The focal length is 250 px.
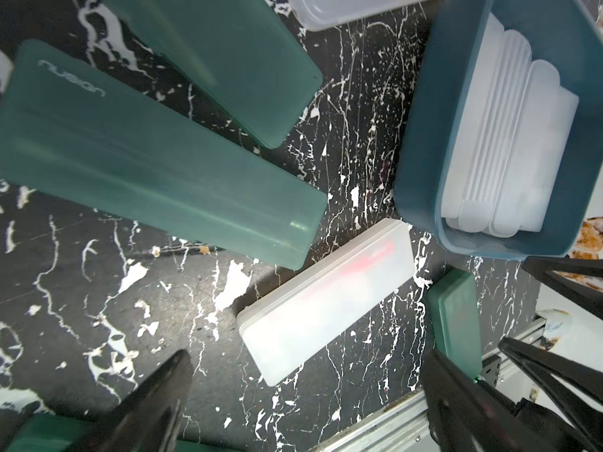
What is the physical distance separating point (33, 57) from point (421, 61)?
306 millimetres

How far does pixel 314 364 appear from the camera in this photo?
0.934ft

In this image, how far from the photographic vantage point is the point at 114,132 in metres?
0.145

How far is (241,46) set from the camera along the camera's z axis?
0.541 ft

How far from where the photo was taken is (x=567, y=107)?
34.8 centimetres

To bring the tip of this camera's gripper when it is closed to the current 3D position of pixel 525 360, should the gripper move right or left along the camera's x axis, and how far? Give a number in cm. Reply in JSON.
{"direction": "right", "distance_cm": 13.5}

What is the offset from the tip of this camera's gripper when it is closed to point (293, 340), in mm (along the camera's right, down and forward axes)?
(-11, 48, 134)

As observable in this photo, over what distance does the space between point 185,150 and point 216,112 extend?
4.5 centimetres

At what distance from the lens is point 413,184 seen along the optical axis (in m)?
0.238

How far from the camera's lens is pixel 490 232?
342 mm

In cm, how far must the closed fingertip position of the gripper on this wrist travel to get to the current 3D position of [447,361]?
4.7

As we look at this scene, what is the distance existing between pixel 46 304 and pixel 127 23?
6.76 inches

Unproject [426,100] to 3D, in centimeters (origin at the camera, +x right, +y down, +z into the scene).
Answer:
(11.8, -11.1, 23.3)

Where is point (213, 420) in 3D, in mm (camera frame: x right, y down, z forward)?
(-82, 170, 242)

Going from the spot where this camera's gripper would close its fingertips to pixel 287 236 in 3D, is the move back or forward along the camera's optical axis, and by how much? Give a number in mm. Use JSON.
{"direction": "forward", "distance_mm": 112}

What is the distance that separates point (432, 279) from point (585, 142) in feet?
0.986

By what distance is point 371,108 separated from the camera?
0.248 m

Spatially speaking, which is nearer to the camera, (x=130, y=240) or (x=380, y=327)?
(x=130, y=240)

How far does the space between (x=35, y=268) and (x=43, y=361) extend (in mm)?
62

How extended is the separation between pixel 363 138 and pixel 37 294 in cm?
27.5

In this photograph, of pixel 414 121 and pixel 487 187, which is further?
pixel 487 187

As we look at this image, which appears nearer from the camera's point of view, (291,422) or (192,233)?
(192,233)

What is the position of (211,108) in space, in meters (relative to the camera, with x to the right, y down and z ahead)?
(-0.066, -0.081, 0.187)

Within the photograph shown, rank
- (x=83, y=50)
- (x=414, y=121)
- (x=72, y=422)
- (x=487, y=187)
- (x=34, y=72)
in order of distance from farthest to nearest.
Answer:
(x=487, y=187) > (x=414, y=121) > (x=72, y=422) > (x=83, y=50) > (x=34, y=72)

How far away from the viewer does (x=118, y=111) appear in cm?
14.4

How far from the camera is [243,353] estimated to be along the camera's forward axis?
0.242 meters

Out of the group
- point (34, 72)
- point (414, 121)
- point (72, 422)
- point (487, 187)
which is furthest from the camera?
point (487, 187)
